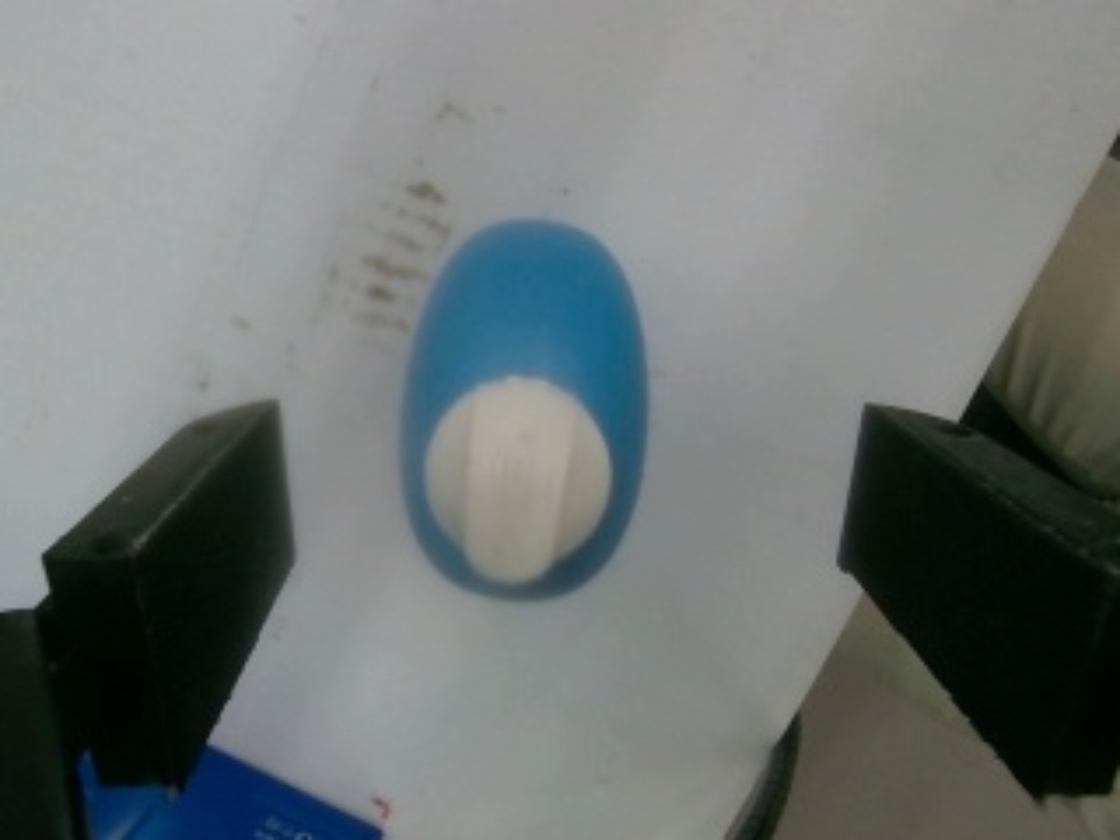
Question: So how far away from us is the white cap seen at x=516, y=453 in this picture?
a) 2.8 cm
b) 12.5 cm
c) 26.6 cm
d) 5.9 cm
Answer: b

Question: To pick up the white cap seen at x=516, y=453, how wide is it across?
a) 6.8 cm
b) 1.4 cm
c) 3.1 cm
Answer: c

